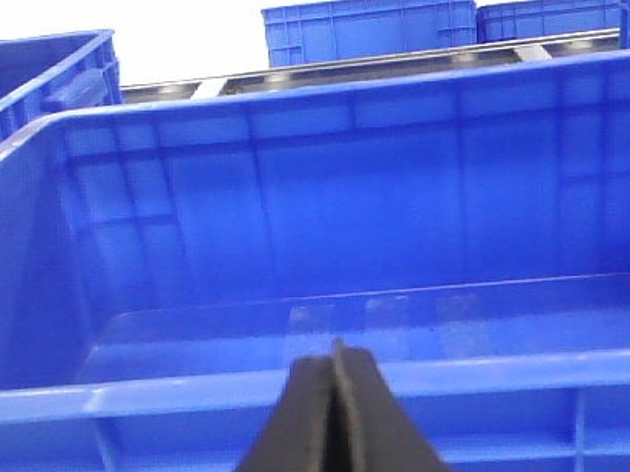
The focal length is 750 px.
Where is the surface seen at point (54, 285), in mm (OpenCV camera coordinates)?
(-170, 32, 496)

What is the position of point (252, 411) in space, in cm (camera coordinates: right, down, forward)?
(-1.8, 5.1, 22.4)

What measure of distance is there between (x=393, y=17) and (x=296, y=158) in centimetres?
109.4

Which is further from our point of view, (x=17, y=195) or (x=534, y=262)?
(x=534, y=262)

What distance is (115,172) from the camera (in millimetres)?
527

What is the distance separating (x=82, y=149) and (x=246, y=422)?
1.135 ft

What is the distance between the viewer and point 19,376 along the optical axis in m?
0.444

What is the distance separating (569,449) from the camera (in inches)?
8.75

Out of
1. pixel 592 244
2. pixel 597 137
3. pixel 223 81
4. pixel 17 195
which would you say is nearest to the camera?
pixel 17 195

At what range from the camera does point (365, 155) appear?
0.510 m

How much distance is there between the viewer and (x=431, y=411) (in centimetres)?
21.9

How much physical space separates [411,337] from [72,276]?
0.236 m

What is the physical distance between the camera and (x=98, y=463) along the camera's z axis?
237 mm

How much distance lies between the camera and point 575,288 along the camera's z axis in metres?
0.531

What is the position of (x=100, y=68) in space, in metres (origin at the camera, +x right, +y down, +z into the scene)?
(-0.217, -0.170, 0.761)

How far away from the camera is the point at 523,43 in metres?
1.170

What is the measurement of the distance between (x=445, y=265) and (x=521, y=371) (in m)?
0.331

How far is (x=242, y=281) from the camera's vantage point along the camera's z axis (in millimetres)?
558

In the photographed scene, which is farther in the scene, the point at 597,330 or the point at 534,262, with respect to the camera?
the point at 534,262

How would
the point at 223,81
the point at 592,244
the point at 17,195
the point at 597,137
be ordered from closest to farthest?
the point at 17,195 < the point at 597,137 < the point at 592,244 < the point at 223,81

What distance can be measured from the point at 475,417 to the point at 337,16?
1397 mm

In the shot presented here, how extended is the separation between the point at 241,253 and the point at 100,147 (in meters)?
0.123

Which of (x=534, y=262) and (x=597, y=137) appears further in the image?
(x=534, y=262)
